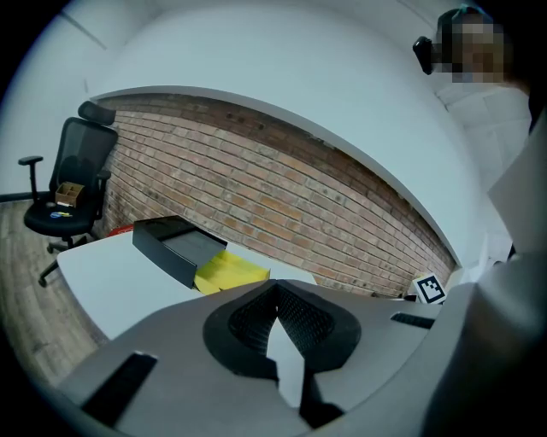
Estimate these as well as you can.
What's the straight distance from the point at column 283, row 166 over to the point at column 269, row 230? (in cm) 33.2 centimetres.
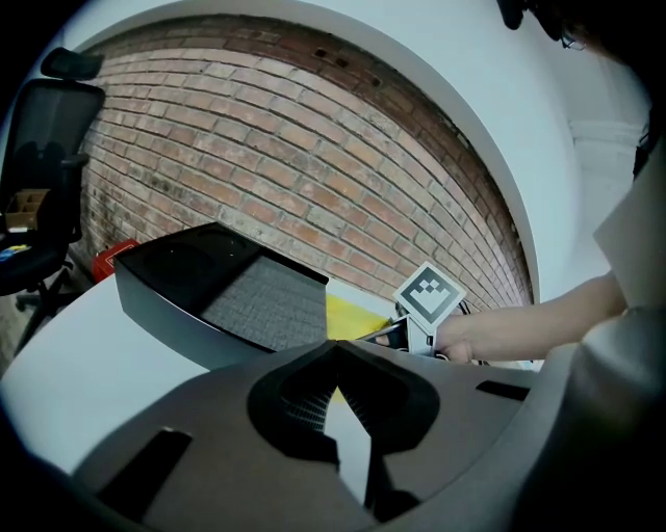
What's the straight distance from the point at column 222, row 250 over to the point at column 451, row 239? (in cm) 73.1 centimetres.
